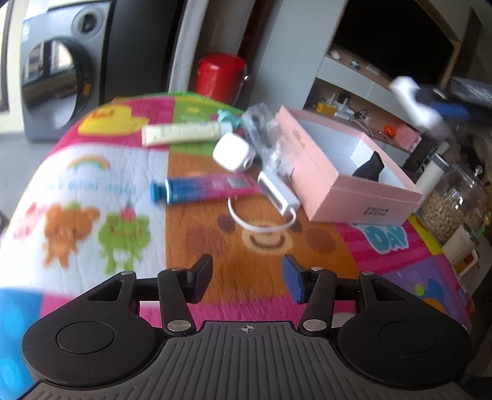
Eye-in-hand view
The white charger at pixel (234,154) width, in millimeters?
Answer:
roughly 50 millimeters
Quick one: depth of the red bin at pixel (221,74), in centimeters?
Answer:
It's about 101.1 centimeters away.
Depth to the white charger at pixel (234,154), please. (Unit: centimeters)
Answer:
About 27.1 centimeters from the camera.
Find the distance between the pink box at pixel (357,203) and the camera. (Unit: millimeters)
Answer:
255 millimeters from the camera.
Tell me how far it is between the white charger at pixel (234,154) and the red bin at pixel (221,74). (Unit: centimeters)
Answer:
94.8 centimeters
